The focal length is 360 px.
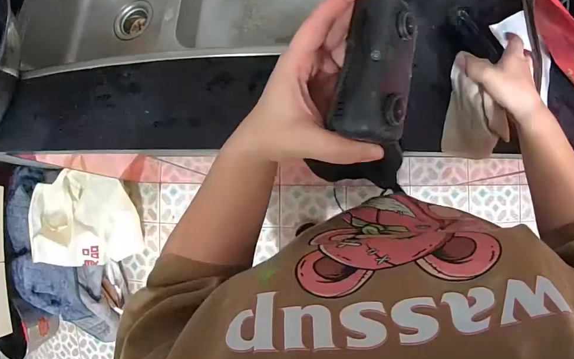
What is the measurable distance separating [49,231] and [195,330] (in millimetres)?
1048

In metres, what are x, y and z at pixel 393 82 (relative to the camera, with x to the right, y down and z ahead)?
(0.069, -0.064, 0.225)

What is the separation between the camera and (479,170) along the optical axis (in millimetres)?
1307

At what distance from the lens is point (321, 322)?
203 millimetres

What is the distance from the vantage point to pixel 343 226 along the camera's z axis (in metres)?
0.32

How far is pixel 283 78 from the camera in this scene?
0.840ft

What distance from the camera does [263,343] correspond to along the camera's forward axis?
0.20 m

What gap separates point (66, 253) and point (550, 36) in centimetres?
140.0

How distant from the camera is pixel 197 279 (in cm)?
31.1

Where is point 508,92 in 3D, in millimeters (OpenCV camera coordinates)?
(246, -99, 342)

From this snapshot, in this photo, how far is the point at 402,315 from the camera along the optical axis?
195 mm

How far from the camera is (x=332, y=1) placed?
0.23 m

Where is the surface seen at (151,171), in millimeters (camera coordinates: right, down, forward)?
(-564, -30, 1424)

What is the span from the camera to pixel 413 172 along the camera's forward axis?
1.31m

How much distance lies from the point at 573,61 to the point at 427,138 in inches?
10.99

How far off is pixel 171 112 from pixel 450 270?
46.2cm
